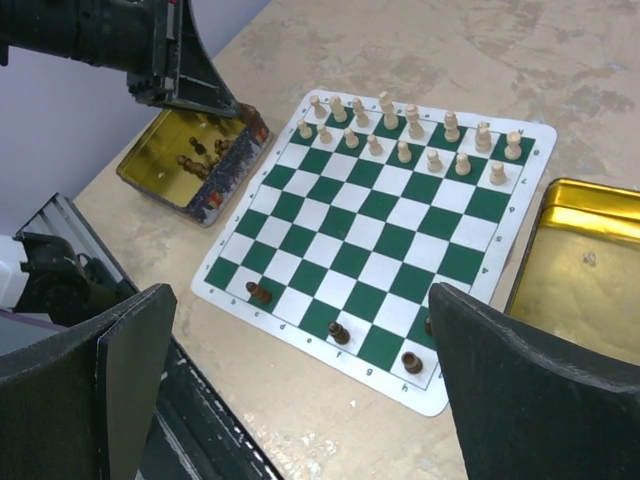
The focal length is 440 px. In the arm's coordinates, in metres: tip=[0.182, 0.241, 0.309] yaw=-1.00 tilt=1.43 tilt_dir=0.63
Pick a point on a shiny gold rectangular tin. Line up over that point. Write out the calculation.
Shiny gold rectangular tin: pixel (616, 289)
Going straight down, the gripper lands at: (425, 418)
Gap right in the picture ≈ 0.179 m
Gap up in the picture ≈ 0.095 m
Picture right, in the arm's axes = (cos(yaw), sin(yaw)) = (cos(-1.00), sin(-1.00)) = (0.540, -0.841)
Picture up, in the arm's axes = (-sin(yaw), cos(yaw)) = (0.841, 0.540)
Move = gap right × picture right + gap up × picture up = 0.179 × (0.540, -0.841) + 0.095 × (0.841, 0.540) = (0.177, -0.099) m
New position = tip + move = (0.182, 0.241) + (0.177, -0.099) = (0.359, 0.142) m
Length of the move = √(0.177² + (-0.099)²) = 0.203 m
Already lined up (within 0.02 m)? 0.203 ≥ 0.02, so no
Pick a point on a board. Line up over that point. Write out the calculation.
Board: pixel (354, 229)
Going straight down, the gripper lands at: (425, 418)
Gap right in the picture ≈ -0.051 m
Gap up in the picture ≈ 0.207 m
Picture right, in the arm's axes = (cos(yaw), sin(yaw)) = (cos(-1.00), sin(-1.00)) = (0.540, -0.841)
Picture up, in the arm's axes = (-sin(yaw), cos(yaw)) = (0.841, 0.540)
Move = gap right × picture right + gap up × picture up = -0.051 × (0.540, -0.841) + 0.207 × (0.841, 0.540) = (0.147, 0.155) m
New position = tip + move = (0.182, 0.241) + (0.147, 0.155) = (0.329, 0.396) m
Length of the move = √(0.147² + 0.155²) = 0.214 m
Already lined up (within 0.02 m)? 0.214 ≥ 0.02, so no
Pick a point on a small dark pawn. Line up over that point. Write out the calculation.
Small dark pawn: pixel (260, 294)
Going straight down, the gripper lands at: (425, 418)
Gap right in the picture ≈ -0.160 m
Gap up in the picture ≈ 0.137 m
Picture right, in the arm's axes = (cos(yaw), sin(yaw)) = (cos(-1.00), sin(-1.00)) = (0.540, -0.841)
Picture up, in the arm's axes = (-sin(yaw), cos(yaw)) = (0.841, 0.540)
Move = gap right × picture right + gap up × picture up = -0.160 × (0.540, -0.841) + 0.137 × (0.841, 0.540) = (0.029, 0.209) m
New position = tip + move = (0.182, 0.241) + (0.029, 0.209) = (0.211, 0.450) m
Length of the move = √(0.029² + 0.209²) = 0.211 m
Already lined up (within 0.02 m)? 0.211 ≥ 0.02, so no
